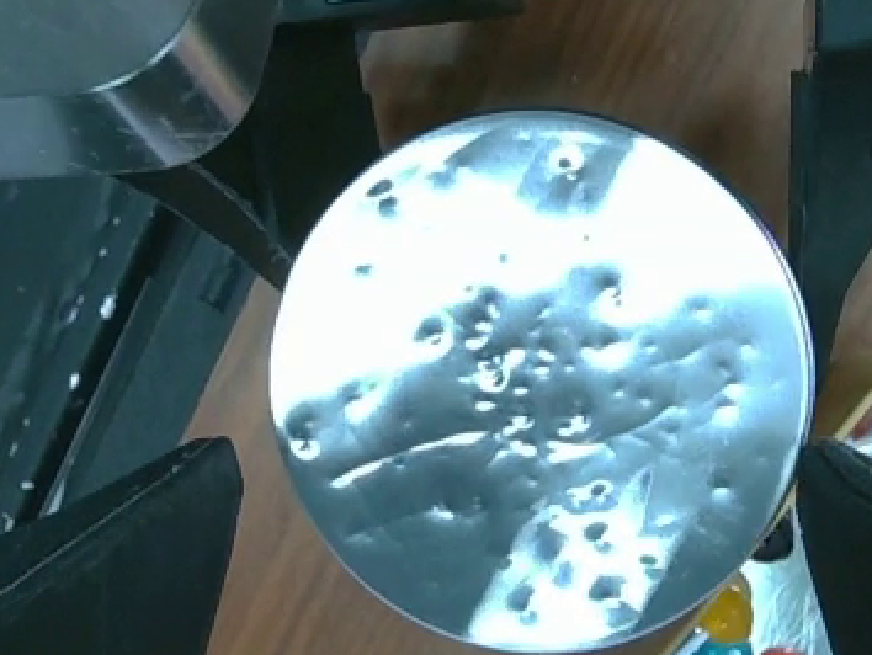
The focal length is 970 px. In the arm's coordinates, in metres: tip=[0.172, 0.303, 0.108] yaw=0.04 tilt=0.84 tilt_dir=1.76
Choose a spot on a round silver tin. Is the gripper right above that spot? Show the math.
Round silver tin: at (540, 358)
Spot straight below the gripper: (510, 459)
Error right in the image ≈ 0.005 m
Error up in the image ≈ 0.016 m
Image right, in the arm's axes = (cos(yaw), sin(yaw)) = (cos(0.04), sin(0.04)) = (0.999, 0.040)
Image up, in the arm's axes = (-sin(yaw), cos(yaw)) = (-0.040, 0.999)
Move = error right × image right + error up × image up = 0.005 × (0.999, 0.040) + 0.016 × (-0.040, 0.999) = (0.004, 0.016) m
Goal = tip + move = (0.172, 0.303) + (0.004, 0.016) = (0.176, 0.319) m
Length of the move = √(0.004² + 0.016²) = 0.016 m
Lined up (within 0.02 m)? 0.016 < 0.02, so yes
